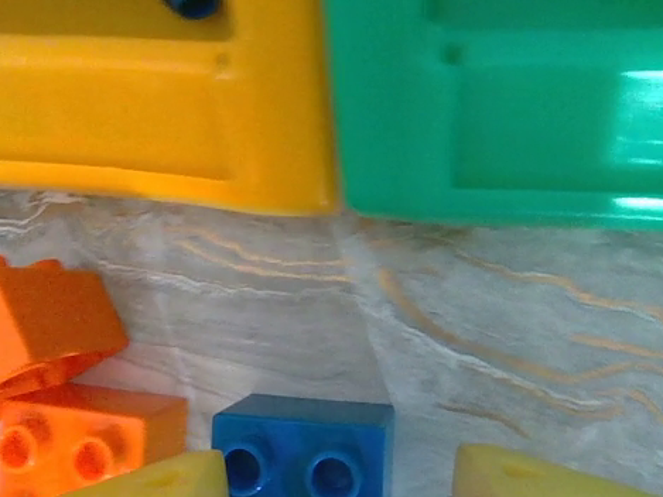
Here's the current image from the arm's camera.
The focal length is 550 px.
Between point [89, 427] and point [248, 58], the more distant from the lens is point [89, 427].
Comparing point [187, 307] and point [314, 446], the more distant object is point [187, 307].
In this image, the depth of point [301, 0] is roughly 6 centimetres.
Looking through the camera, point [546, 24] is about 11 centimetres away.
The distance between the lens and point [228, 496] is 9 centimetres.
